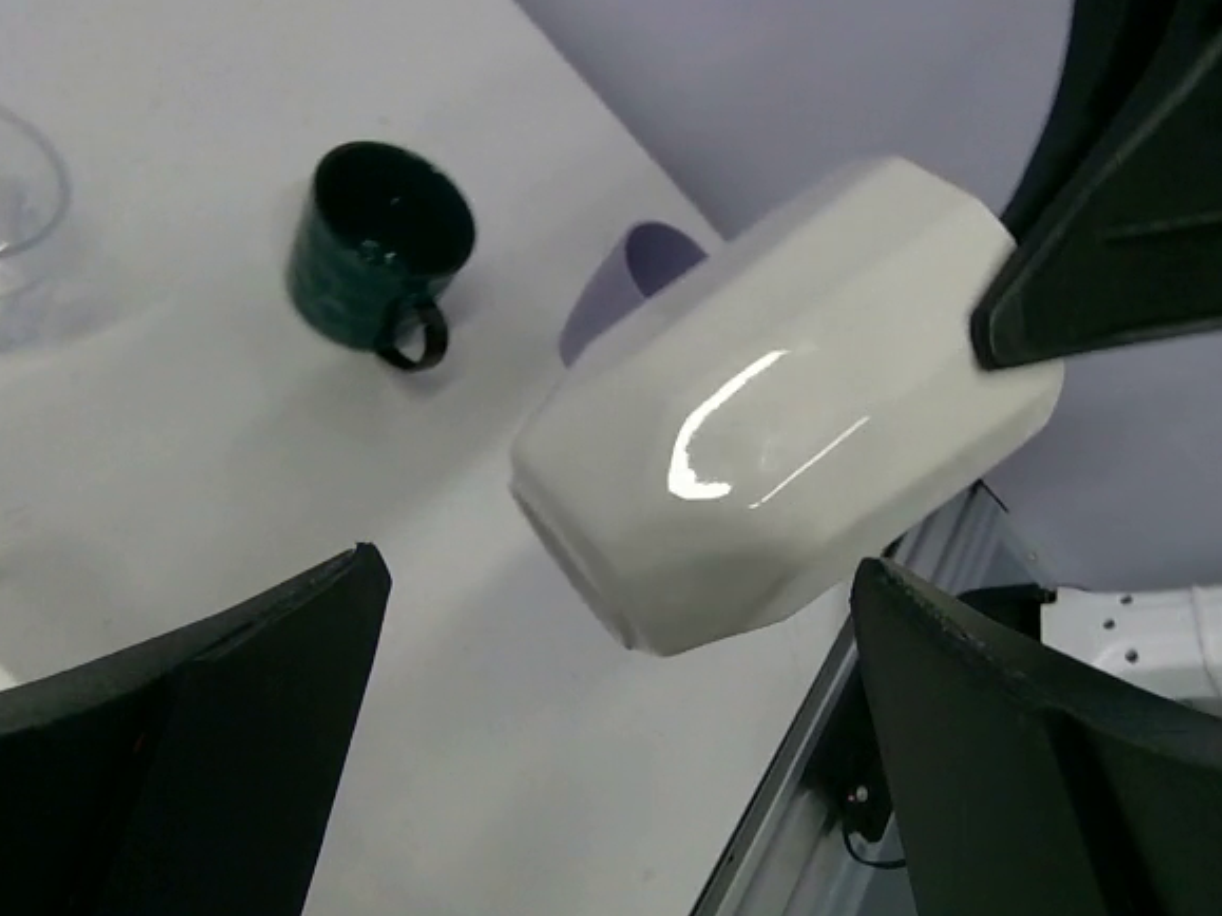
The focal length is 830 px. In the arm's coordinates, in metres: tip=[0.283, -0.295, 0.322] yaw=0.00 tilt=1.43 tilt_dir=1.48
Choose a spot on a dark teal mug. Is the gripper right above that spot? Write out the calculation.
Dark teal mug: pixel (387, 235)
Going straight down, the gripper lands at: (275, 794)
Error right in the picture ≈ -0.013 m (as if seen from straight overhead; perspective puts the point's pixel right of the landing spot)
Error up in the picture ≈ 0.313 m
Picture right, in the arm's axes = (cos(yaw), sin(yaw)) = (cos(0.00), sin(0.00)) = (1.000, 0.000)
Picture up, in the arm's axes = (-sin(yaw), cos(yaw)) = (0.000, 1.000)
Move = error right × picture right + error up × picture up = -0.013 × (1.000, 0.000) + 0.313 × (0.000, 1.000) = (-0.013, 0.313) m
New position = tip + move = (0.283, -0.295) + (-0.013, 0.313) = (0.270, 0.018) m
Length of the move = √((-0.013)² + 0.313²) = 0.313 m
Lined up (within 0.02 m)? 0.313 ≥ 0.02, so no
